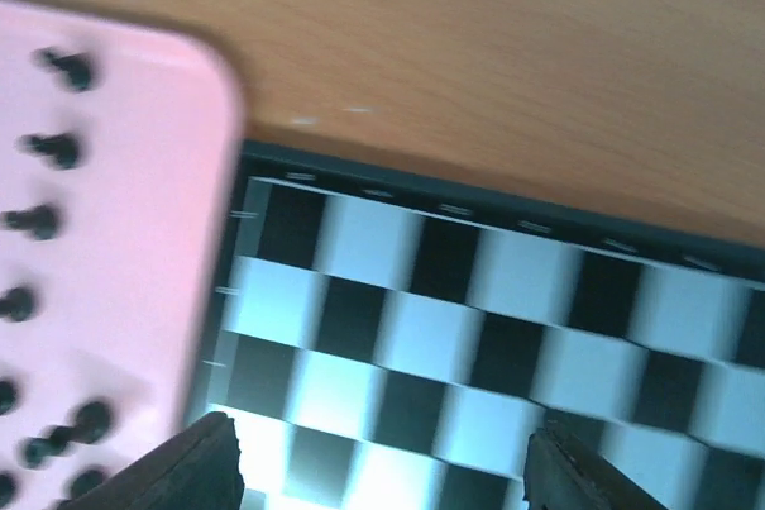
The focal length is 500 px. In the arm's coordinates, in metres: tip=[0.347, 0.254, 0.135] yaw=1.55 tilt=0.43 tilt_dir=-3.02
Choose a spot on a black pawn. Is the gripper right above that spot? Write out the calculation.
Black pawn: at (17, 305)
Spot straight below the gripper: (405, 349)
Gap right in the picture: about -0.170 m
Gap up in the picture: about 0.014 m
Picture right, in the arm's axes = (cos(yaw), sin(yaw)) = (cos(1.55), sin(1.55)) = (0.021, 1.000)
Picture up, in the arm's axes = (-sin(yaw), cos(yaw)) = (-1.000, 0.021)
Move = gap right * picture right + gap up * picture up = -0.170 * (0.021, 1.000) + 0.014 * (-1.000, 0.021) = (-0.018, -0.170) m
Target = tip + move = (0.347, 0.254) + (-0.018, -0.170) = (0.329, 0.084) m
Length of the move = sqrt((-0.018)^2 + (-0.170)^2) = 0.171 m
Lined up (within 0.02 m)? 0.171 >= 0.02, so no
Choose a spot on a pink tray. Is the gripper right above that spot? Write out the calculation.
Pink tray: at (120, 282)
Spot straight below the gripper: (405, 349)
Gap right in the picture: about -0.128 m
Gap up in the picture: about 0.024 m
Picture right, in the arm's axes = (cos(yaw), sin(yaw)) = (cos(1.55), sin(1.55)) = (0.021, 1.000)
Picture up, in the arm's axes = (-sin(yaw), cos(yaw)) = (-1.000, 0.021)
Move = gap right * picture right + gap up * picture up = -0.128 * (0.021, 1.000) + 0.024 * (-1.000, 0.021) = (-0.027, -0.127) m
Target = tip + move = (0.347, 0.254) + (-0.027, -0.127) = (0.320, 0.127) m
Length of the move = sqrt((-0.027)^2 + (-0.127)^2) = 0.130 m
Lined up (within 0.02 m)? 0.130 >= 0.02, so no
